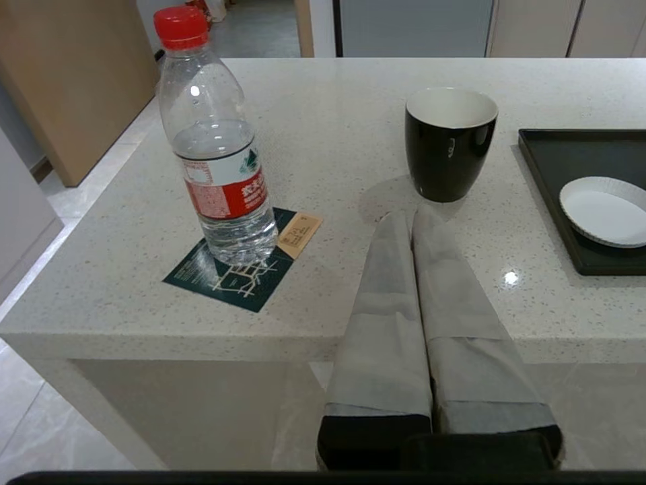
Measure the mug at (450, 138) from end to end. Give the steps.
Physical size ≈ 12.3 cm
Endpoints: (448, 201), (452, 87)
Apparent size = √((452 - 448)² + (201 - 87)²) = 114 px
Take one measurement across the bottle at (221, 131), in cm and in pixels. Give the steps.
Physical size ≈ 5.8 cm
Endpoints: (172, 146), (249, 124)
Apparent size = √((249 - 172)² + (146 - 124)²) = 80 px
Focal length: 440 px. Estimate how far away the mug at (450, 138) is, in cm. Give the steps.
Distance from the camera = focal length × physical size / apparent size = 440 × 12.3 / 114 = 47.5 cm
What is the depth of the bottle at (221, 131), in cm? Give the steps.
Distance from the camera = focal length × physical size / apparent size = 440 × 5.8 / 80 = 31.9 cm
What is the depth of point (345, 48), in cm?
191.8
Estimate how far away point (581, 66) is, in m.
0.771
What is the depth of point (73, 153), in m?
2.017
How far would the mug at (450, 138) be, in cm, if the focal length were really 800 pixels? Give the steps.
Distance from the camera = focal length × physical size / apparent size = 800 × 12.3 / 114 = 86.3 cm
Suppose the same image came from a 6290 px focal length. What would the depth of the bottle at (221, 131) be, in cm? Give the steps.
Distance from the camera = focal length × physical size / apparent size = 6290 × 5.8 / 80 = 456.0 cm
